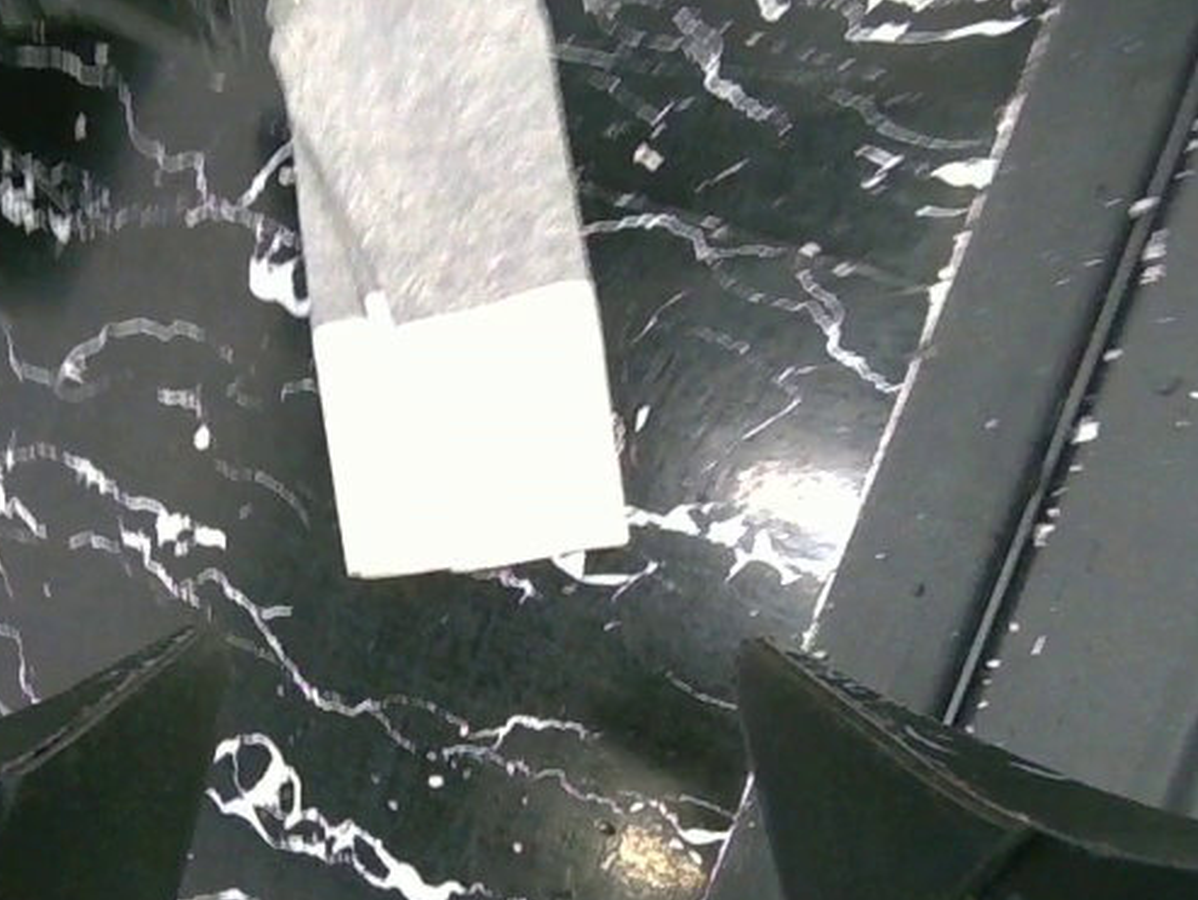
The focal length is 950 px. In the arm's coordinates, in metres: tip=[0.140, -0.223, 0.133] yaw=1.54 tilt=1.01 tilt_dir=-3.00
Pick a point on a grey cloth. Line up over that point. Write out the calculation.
Grey cloth: at (408, 40)
Where the gripper would land: (597, 648)
Offset right in the picture ≈ -0.053 m
Offset up in the picture ≈ 0.178 m
Picture right, in the arm's axes = (cos(yaw), sin(yaw)) = (cos(1.54), sin(1.54)) = (0.031, 1.000)
Picture up, in the arm's axes = (-sin(yaw), cos(yaw)) = (-1.000, 0.031)
Move = offset right × picture right + offset up × picture up = -0.053 × (0.031, 1.000) + 0.178 × (-1.000, 0.031) = (-0.180, -0.047) m
Goal = tip + move = (0.140, -0.223) + (-0.180, -0.047) = (-0.040, -0.270) m
Distance to move = √((-0.180)² + (-0.047)²) = 0.186 m
Lined up before moving (within 0.02 m)? 0.186 ≥ 0.02, so no
